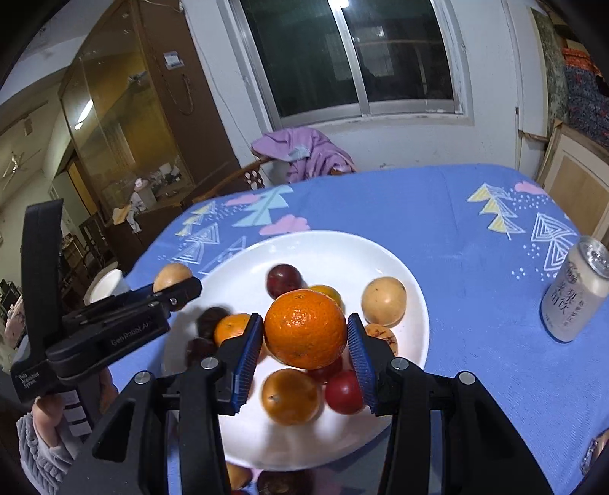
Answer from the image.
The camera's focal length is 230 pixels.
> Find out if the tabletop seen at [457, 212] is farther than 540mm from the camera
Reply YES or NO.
NO
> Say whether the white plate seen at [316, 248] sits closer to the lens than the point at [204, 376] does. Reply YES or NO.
NO
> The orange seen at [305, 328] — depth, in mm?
That's 106mm.
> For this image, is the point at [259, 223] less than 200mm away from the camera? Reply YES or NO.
NO
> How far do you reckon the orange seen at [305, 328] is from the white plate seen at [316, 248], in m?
My estimate is 0.181m.
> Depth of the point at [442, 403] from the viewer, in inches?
The depth is 2.4in.
